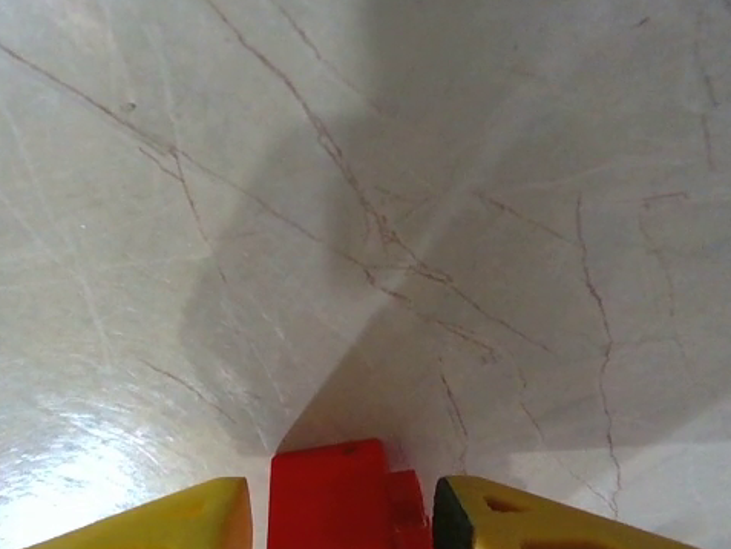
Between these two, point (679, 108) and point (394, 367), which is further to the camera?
point (394, 367)

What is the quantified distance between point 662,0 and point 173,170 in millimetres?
51

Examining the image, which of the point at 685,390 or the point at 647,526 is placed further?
the point at 647,526

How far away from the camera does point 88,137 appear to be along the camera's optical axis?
0.062 m

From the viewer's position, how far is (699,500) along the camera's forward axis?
4.72 inches

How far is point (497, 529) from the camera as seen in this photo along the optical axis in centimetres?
7.2

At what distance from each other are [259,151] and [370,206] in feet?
0.046

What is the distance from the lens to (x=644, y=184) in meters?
0.070

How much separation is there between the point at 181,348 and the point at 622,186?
2.37 inches

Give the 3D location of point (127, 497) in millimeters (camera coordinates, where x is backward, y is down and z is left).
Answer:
(-109, 41, 44)

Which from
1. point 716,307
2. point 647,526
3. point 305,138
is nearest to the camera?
point 305,138

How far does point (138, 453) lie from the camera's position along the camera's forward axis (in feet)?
0.327

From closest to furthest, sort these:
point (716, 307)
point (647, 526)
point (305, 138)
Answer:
point (305, 138) → point (716, 307) → point (647, 526)

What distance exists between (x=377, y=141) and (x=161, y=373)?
0.156 ft

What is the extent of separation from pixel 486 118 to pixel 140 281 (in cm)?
4.6

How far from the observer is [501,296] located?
0.263 ft

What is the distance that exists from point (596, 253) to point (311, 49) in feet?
0.142

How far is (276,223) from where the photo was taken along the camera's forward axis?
7.0 cm

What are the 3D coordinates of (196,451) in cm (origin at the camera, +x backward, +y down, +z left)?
(-10.0, 3.0, 2.9)

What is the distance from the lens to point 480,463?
107 mm

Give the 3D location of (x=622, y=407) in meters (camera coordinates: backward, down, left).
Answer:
(-0.098, 0.021, -0.041)

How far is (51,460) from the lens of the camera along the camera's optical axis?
0.328 feet

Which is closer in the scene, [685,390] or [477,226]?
[477,226]
